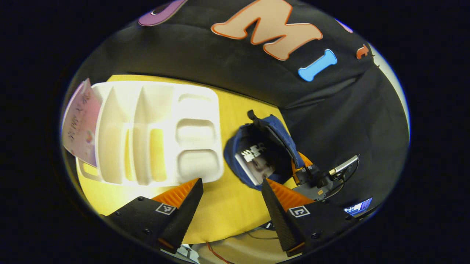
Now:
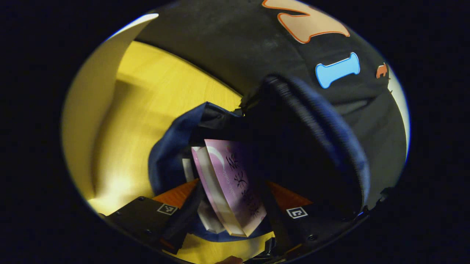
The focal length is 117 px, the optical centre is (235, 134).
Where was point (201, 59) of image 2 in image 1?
[216, 85]
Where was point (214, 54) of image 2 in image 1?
[225, 82]
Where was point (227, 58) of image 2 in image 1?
[234, 82]
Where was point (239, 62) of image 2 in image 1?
[243, 83]
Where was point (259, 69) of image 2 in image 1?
[258, 84]
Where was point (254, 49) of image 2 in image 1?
[250, 73]
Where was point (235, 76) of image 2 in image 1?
[243, 91]
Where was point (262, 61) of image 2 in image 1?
[258, 79]
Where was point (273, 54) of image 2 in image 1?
[264, 73]
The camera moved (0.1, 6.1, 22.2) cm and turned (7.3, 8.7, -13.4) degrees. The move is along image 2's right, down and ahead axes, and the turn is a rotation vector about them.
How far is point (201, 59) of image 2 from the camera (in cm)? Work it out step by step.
Same point in image 1: (216, 85)
Lens distortion: too large to triangulate
Depth by eye ≈ 29.7 cm
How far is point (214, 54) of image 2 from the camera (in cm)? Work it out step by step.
Same point in image 1: (225, 82)
Lens distortion: too large to triangulate
Depth by eye ≈ 27.8 cm
